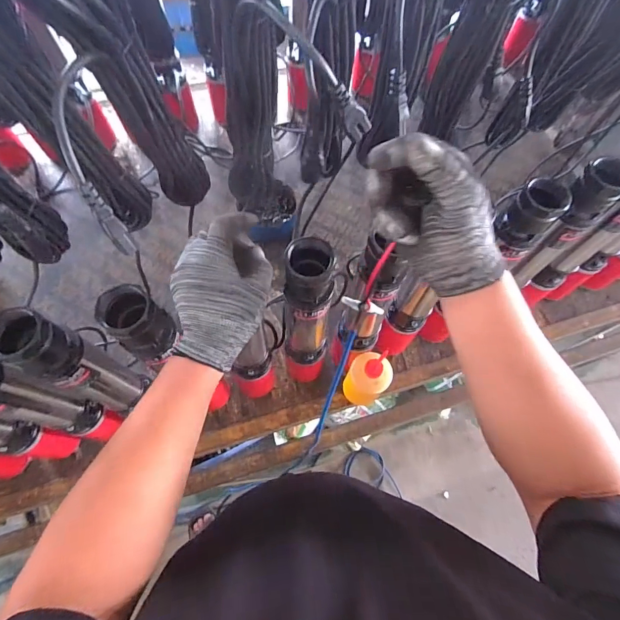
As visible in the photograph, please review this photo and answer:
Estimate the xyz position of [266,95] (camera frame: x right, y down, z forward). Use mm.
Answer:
(-47, -233, 417)

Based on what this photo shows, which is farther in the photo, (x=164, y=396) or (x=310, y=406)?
(x=310, y=406)

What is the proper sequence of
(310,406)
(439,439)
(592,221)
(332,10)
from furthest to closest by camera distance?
(439,439), (310,406), (592,221), (332,10)

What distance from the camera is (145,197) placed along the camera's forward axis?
20.77 inches

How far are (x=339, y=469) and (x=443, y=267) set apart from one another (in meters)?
1.298

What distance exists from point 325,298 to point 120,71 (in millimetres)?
305

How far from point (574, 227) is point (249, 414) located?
64.5cm

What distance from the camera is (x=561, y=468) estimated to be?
0.350m

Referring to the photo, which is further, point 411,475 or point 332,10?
point 411,475

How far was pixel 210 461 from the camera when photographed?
4.400 ft

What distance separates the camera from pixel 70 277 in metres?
0.882

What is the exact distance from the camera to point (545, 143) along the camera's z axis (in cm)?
111.4

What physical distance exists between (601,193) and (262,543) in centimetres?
56.9

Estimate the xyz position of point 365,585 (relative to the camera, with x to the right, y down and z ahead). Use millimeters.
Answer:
(41, 204, 286)

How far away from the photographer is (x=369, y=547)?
33.0 centimetres

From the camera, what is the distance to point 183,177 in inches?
20.12

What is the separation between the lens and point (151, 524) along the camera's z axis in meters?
0.347

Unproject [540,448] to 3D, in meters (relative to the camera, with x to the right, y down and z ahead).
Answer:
(0.214, 0.129, 0.357)

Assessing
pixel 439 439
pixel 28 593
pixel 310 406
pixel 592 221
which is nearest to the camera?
pixel 28 593

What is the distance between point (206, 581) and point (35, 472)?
24.49 inches

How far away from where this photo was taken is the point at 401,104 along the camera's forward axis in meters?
0.387

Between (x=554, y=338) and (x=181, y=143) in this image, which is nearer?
(x=181, y=143)

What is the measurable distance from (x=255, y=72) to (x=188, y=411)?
1.119 ft
